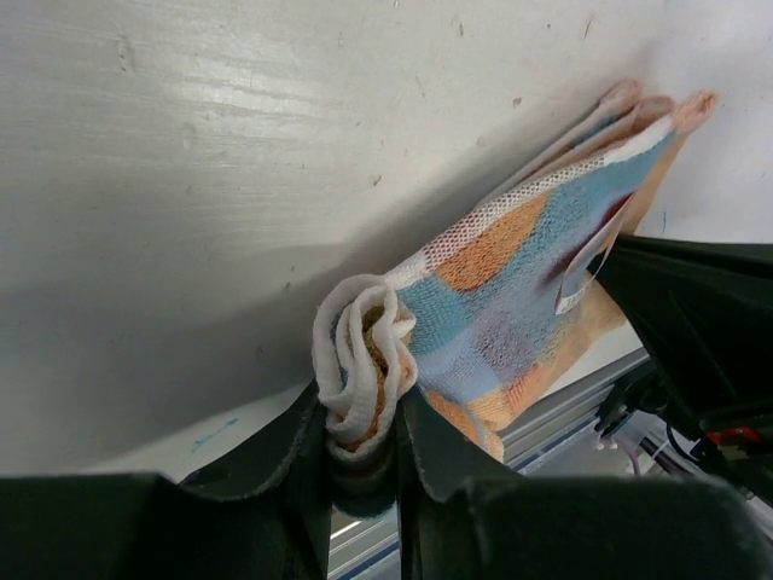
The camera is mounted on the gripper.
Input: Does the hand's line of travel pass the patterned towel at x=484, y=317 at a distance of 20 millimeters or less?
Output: No
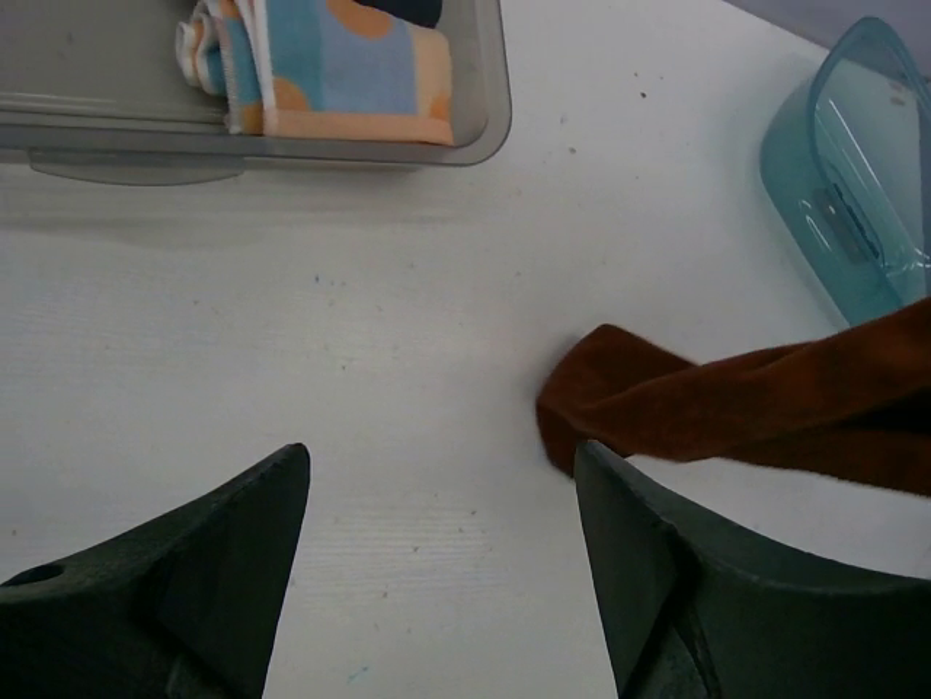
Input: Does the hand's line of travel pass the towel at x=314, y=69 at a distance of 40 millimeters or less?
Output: No
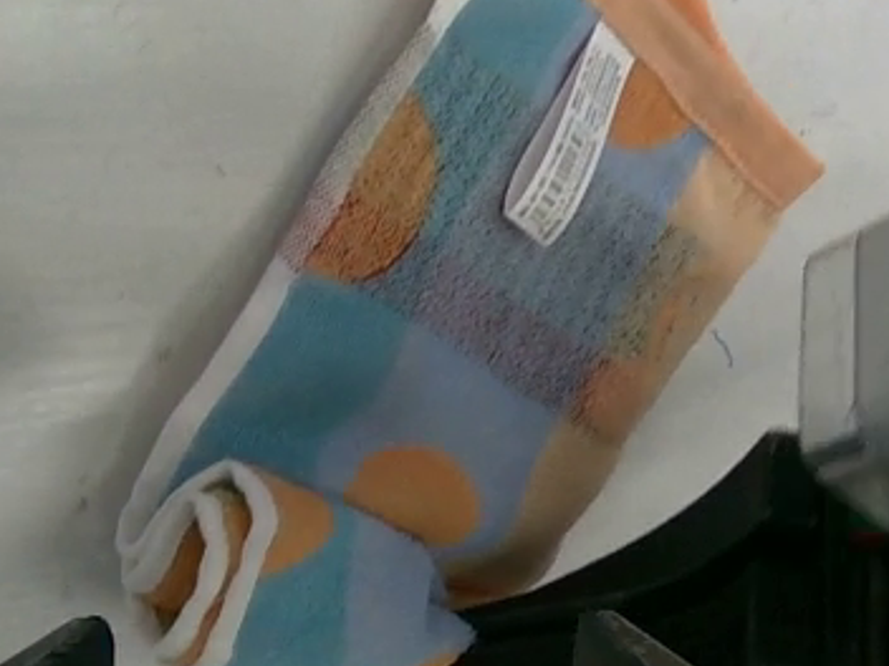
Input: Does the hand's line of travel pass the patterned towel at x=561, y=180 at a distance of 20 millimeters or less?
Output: No
